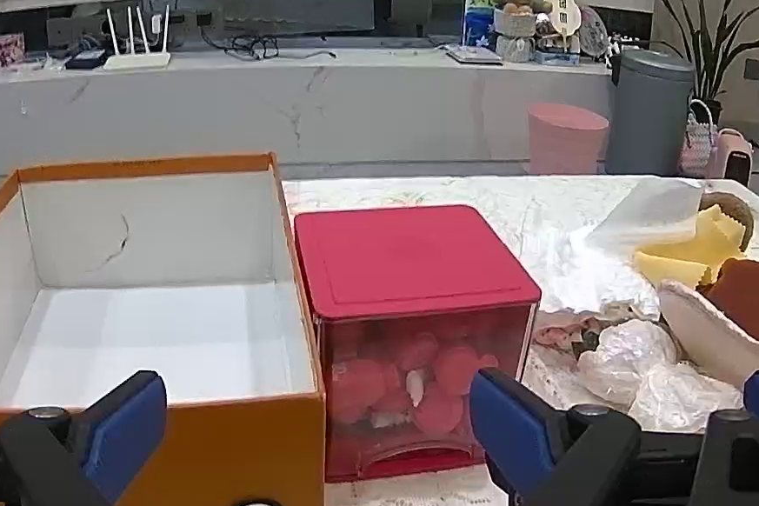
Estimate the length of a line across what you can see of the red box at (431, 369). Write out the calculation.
True size ≈ 16.4 cm
Opposite edges: (410, 207), (444, 467)
Size in pixels = √((444 - 410)² + (467 - 207)²) = 262 px
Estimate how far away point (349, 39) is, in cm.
207.6
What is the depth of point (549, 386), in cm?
42.8
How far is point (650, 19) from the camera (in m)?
2.096
